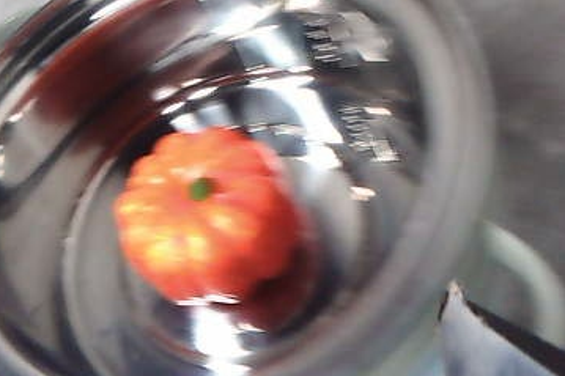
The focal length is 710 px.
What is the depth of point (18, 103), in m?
0.350
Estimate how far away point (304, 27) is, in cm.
33.7
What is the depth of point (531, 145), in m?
0.370
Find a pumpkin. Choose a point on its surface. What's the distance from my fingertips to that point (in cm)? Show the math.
Where the fingertips would meet: at (192, 309), depth ~ 13.4 cm
Pumpkin: at (205, 211), depth ~ 29.7 cm
Ahead = object depth - fingertip depth = 29.7 - 13.4 = 16.3 cm
Right of the fingertips ~ 0.5 cm
Down from the fingertips ~ -0.9 cm
Total distance = sqrt(ahead**2 + right**2 + down**2) = sqrt(16.3**2 + 0.5**2 + (-0.9)**2) = 16.3 cm
